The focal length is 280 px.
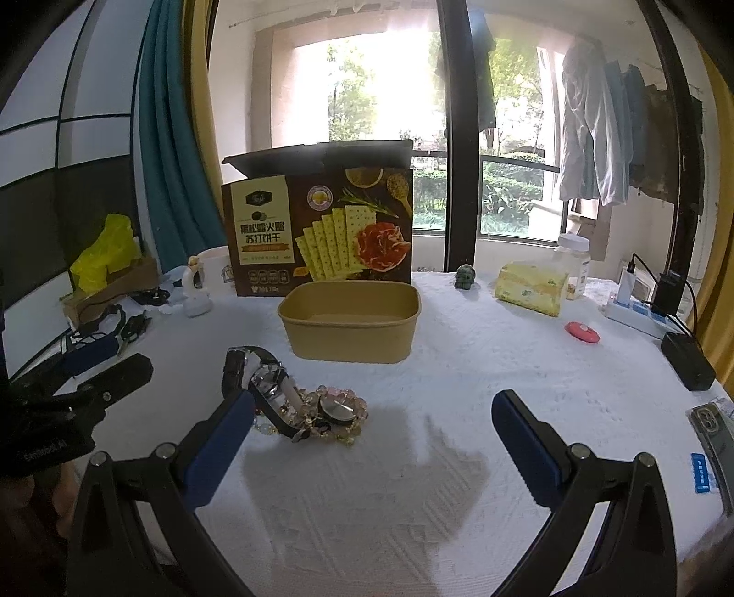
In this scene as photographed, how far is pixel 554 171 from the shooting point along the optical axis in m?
1.69

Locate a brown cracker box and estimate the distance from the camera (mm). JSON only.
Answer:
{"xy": [321, 232], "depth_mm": 437}

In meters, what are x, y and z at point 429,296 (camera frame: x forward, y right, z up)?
(0.479, 0.100, 0.020)

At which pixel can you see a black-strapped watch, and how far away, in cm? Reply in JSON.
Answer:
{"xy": [250, 372], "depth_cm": 22.8}

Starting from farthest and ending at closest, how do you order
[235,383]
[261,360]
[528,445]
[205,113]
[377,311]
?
1. [205,113]
2. [377,311]
3. [261,360]
4. [235,383]
5. [528,445]

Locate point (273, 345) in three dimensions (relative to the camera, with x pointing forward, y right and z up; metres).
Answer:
(0.353, -0.129, -0.050)

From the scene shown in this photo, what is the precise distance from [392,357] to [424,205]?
1980 mm

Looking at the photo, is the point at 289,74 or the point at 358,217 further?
the point at 289,74

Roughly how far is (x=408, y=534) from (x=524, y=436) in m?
0.13

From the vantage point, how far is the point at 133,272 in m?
0.45

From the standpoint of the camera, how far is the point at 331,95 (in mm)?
1736

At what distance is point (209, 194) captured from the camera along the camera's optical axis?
56.1 centimetres

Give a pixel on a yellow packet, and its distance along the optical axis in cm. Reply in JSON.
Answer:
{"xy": [532, 287], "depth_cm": 40.3}

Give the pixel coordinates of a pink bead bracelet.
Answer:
(342, 400)

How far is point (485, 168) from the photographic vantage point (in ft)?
6.04

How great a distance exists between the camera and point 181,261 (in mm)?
682

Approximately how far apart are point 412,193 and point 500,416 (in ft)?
1.23

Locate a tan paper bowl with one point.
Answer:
[351, 322]

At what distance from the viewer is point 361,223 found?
0.43m

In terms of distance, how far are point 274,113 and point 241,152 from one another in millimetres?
426

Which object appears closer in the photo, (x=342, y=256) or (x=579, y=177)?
(x=342, y=256)

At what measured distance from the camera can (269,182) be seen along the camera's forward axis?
15.78 inches
